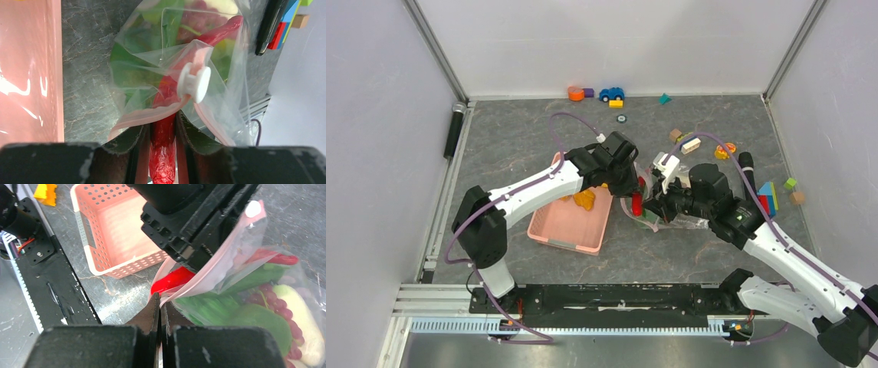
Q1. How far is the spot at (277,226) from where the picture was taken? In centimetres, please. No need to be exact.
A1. Around 34 centimetres

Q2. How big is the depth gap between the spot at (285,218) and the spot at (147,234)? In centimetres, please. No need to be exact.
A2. Around 20 centimetres

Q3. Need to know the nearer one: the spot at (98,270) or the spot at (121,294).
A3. The spot at (98,270)

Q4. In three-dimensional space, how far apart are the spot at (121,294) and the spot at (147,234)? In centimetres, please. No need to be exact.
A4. Around 24 centimetres

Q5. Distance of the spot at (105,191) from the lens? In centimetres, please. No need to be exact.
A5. Around 37 centimetres

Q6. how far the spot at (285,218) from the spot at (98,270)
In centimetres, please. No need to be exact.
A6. Around 39 centimetres

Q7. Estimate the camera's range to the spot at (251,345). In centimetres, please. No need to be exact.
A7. Around 3 centimetres

